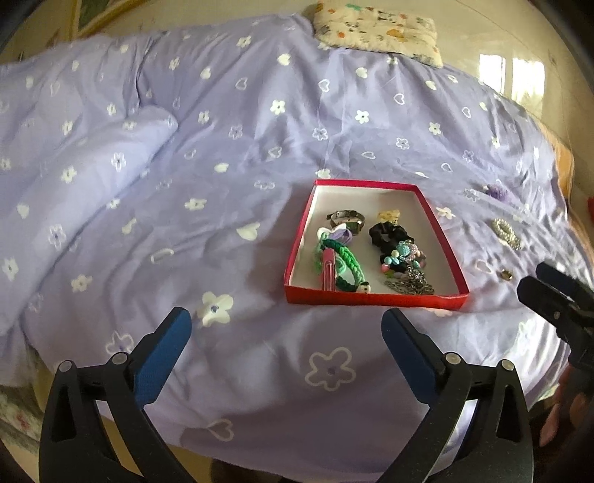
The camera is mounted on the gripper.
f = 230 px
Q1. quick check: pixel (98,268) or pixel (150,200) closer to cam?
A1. Pixel (98,268)

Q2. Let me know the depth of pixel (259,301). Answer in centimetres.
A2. Approx. 24.3 cm

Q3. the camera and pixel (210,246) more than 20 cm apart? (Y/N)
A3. Y

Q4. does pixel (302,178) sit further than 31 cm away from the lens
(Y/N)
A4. Y

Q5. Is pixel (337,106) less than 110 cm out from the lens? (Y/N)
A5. Y

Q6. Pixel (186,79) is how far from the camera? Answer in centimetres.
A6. Approx. 54.0 cm

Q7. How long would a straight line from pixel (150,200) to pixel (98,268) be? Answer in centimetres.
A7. Approx. 20.6 cm

